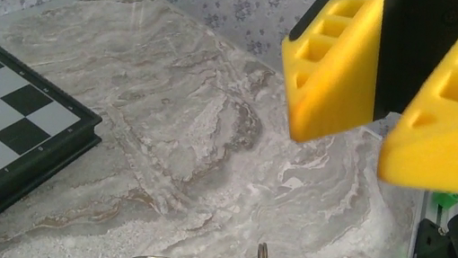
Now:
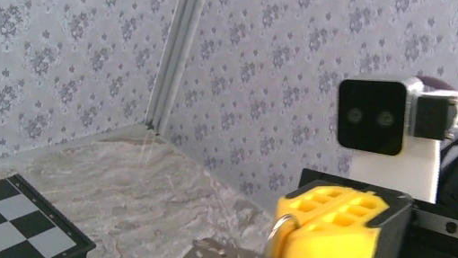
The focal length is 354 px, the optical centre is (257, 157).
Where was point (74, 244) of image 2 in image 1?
[78, 118]
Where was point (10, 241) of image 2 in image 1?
[7, 119]
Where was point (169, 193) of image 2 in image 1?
[171, 58]
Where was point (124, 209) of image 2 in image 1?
[125, 77]
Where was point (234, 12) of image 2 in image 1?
out of view
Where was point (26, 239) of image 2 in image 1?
[24, 117]
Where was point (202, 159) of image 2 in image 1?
[202, 17]
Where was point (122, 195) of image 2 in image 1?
[120, 62]
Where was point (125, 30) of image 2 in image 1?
out of view
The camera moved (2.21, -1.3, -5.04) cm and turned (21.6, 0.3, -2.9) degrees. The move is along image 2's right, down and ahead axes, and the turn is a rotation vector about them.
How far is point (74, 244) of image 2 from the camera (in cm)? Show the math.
In image 1: (78, 118)
Lens distortion: small
Corrected for the turn = (78, 118) rotated by (-21.6, -0.3, 2.9) degrees = (70, 244)
Disparity in x = 70 - 74 = -4 px, too small to triangulate
Estimated depth: about 46.3 cm
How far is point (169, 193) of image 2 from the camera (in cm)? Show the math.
In image 1: (171, 58)
Lens distortion: small
Corrected for the turn = (171, 58) rotated by (-21.6, -0.3, 2.9) degrees = (174, 190)
Disparity in x = 174 - 169 = 5 px, too small to triangulate
Estimated depth: about 69.4 cm
